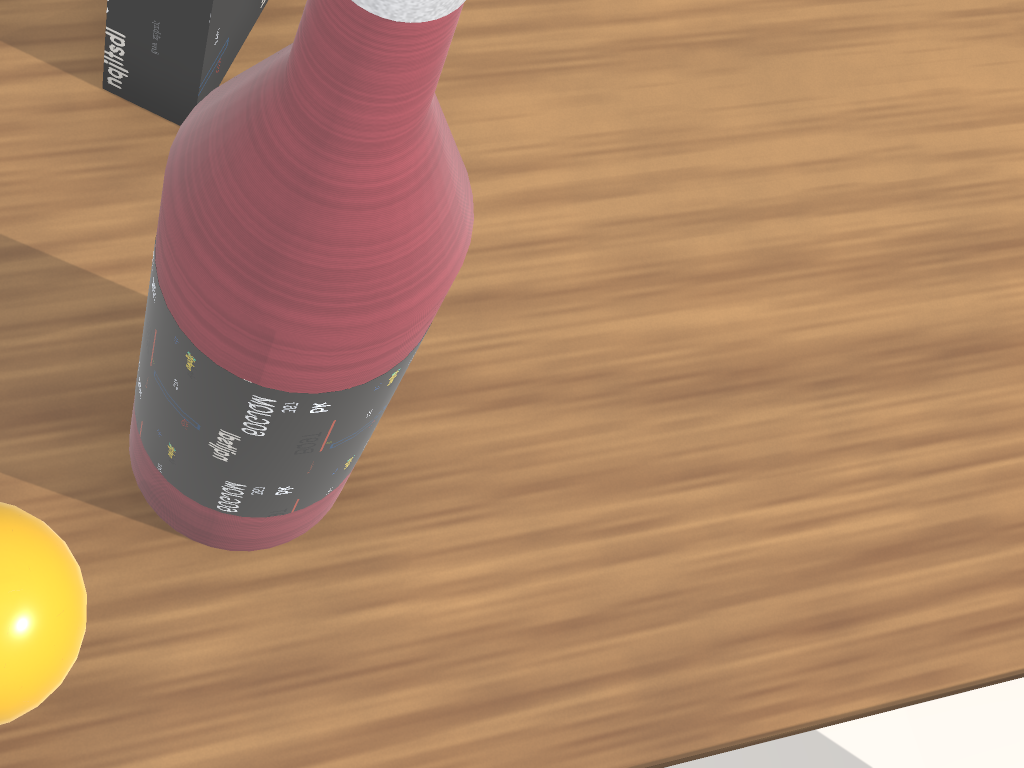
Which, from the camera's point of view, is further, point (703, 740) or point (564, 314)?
point (564, 314)

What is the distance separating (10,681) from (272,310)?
161mm

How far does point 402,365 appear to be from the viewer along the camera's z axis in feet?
1.414

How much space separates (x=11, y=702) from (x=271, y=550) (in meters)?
0.109

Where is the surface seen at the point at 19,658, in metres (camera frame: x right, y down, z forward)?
(-0.141, 0.079, 0.464)

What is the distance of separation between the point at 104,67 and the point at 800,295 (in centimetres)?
28.0

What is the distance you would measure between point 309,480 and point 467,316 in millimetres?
135

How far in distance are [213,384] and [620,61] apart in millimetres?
301

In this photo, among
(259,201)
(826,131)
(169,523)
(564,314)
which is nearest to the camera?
(259,201)

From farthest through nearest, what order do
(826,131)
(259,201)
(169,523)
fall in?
1. (826,131)
2. (169,523)
3. (259,201)

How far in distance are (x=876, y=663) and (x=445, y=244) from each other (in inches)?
11.47

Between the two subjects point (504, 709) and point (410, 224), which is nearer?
point (410, 224)

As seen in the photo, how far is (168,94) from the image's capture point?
1.916 feet

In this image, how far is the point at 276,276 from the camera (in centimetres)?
36.9

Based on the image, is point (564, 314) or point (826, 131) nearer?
point (564, 314)

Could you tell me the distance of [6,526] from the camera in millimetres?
474

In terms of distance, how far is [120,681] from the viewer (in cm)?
52.3

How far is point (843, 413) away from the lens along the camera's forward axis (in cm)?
63.0

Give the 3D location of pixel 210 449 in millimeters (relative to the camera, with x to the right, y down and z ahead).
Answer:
(-86, 19, 464)

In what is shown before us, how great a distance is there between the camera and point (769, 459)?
2.015 feet

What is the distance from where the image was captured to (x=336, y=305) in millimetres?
375

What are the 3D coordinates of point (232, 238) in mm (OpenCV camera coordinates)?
(-64, -33, 368)

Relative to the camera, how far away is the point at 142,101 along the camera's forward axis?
23.42 inches
